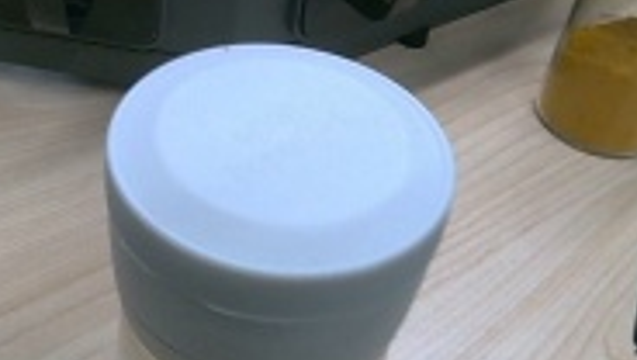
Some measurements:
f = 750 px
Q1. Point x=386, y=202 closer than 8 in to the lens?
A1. yep

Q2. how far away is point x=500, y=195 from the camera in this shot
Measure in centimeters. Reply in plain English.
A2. Seen from the camera, point x=500, y=195 lies at a depth of 36.6 cm.

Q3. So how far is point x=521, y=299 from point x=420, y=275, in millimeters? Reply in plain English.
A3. The distance separating point x=521, y=299 and point x=420, y=275 is roughly 197 mm.

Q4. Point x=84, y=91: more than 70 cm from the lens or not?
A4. nope

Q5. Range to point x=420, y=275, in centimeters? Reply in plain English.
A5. The distance from the camera to point x=420, y=275 is 13.6 cm.

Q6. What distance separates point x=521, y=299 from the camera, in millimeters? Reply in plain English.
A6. The distance between the lens and point x=521, y=299 is 320 mm.

